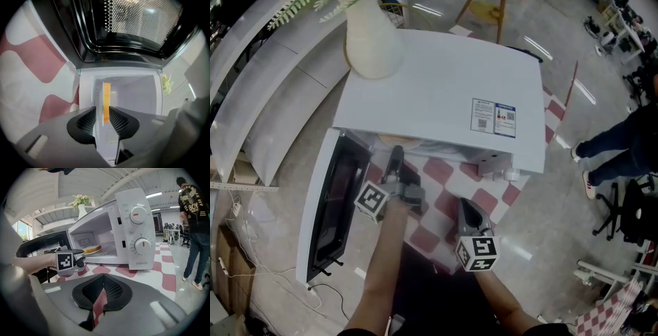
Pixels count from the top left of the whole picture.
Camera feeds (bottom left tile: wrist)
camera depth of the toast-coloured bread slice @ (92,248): 29.2 centimetres.
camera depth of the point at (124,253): 17.2 centimetres.
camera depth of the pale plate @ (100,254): 27.1 centimetres.
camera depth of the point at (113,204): 12.8 centimetres.
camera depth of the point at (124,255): 17.6 centimetres.
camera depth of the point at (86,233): 42.2 centimetres.
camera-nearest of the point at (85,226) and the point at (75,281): The point at (75,281).
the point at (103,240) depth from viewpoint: 50.8 centimetres.
